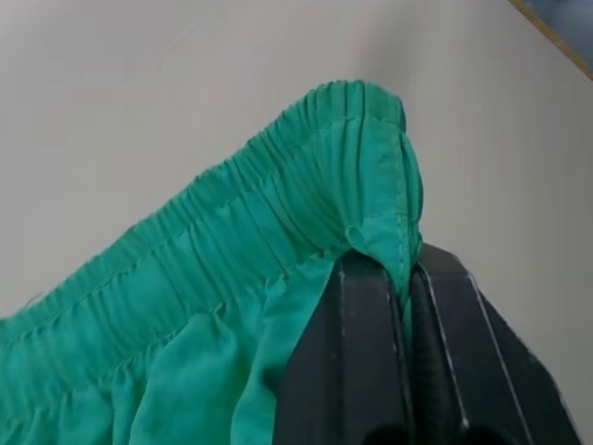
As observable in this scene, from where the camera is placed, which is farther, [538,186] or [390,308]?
[538,186]

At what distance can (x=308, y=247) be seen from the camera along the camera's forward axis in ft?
0.355

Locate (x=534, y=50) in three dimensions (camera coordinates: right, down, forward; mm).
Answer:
(83, -60, 180)

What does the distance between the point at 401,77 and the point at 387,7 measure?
0.041 meters

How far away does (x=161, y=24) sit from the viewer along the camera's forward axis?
21.5 cm

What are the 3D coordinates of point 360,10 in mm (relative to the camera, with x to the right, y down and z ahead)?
(25, -82, 205)

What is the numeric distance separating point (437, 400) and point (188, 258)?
6.9cm

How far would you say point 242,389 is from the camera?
10.1 cm

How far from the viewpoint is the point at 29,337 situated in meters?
0.123

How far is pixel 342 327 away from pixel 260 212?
5.1 cm

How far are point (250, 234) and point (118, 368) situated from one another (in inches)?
1.54

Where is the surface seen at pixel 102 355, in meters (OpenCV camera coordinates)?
(-0.041, 0.028, 0.116)

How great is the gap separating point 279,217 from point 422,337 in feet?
0.162

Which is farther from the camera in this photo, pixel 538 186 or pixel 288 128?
pixel 538 186

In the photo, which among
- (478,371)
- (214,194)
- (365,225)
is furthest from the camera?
(214,194)

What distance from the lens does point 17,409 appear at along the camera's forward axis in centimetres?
11.5

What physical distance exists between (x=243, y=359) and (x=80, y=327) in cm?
4.0

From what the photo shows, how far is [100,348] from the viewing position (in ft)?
0.382

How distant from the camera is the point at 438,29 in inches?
7.61

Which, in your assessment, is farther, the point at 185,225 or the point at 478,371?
the point at 185,225

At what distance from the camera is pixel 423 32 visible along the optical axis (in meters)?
0.193

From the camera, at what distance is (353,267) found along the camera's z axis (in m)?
0.074

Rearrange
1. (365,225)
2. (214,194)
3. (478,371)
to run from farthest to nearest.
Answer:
(214,194) > (365,225) > (478,371)
